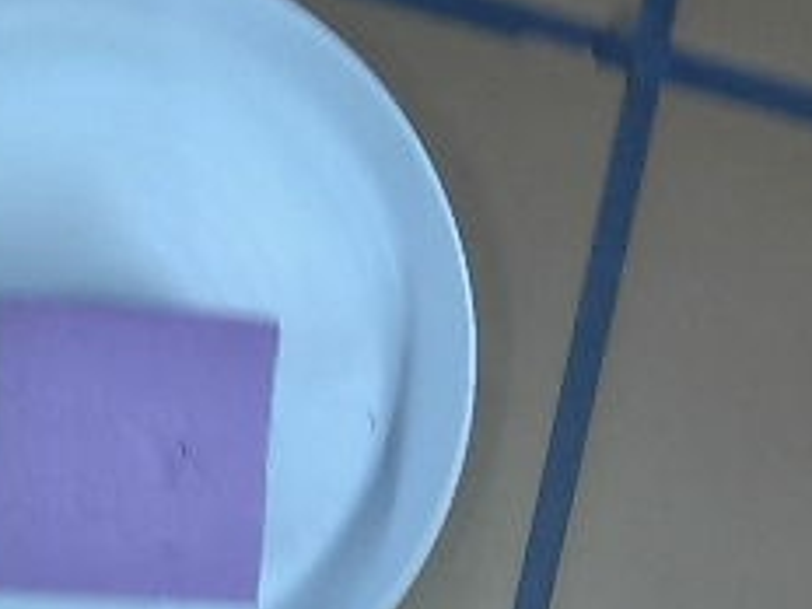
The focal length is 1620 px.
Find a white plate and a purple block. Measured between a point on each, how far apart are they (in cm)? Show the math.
White plate: pixel (36, 113), depth ≈ 38.0 cm
Purple block: pixel (113, 418), depth ≈ 34.9 cm
Offset across the image ≈ 7.6 cm
Depth offset = 38.0 - 34.9 = 3.1 cm
Straight-line distance = √(offset across the image² + depth offset²) = √(7.6² + 3.1²) = 8.2 cm
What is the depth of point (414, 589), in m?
0.427
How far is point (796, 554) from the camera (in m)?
0.455
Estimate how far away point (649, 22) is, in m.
0.421
